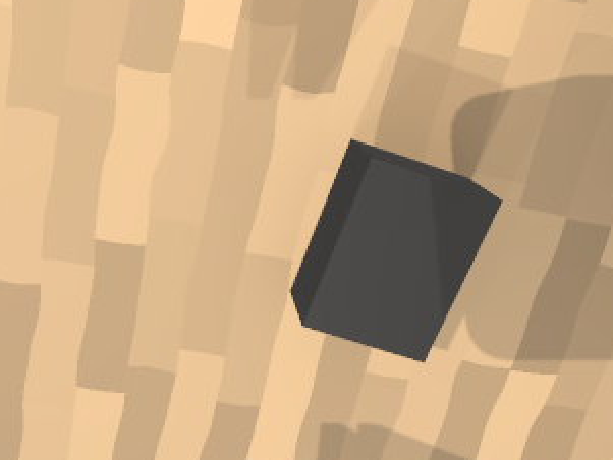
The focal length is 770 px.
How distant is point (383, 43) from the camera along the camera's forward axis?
12.7 cm

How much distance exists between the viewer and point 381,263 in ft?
0.396

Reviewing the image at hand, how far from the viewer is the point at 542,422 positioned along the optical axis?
0.152m

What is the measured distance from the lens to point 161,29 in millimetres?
120

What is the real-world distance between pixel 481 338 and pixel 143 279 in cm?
6.2

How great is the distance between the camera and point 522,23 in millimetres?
129

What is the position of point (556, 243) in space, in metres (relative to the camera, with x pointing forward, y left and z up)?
(0.141, -0.042, -0.003)

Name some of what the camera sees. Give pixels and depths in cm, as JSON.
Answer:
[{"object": "block", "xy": [392, 251], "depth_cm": 12.0}]

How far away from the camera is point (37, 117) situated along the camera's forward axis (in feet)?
0.397

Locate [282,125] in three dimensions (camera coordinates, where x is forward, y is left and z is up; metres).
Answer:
(0.128, 0.004, 0.017)

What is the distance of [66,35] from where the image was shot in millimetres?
118

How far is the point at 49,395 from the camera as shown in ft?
0.444
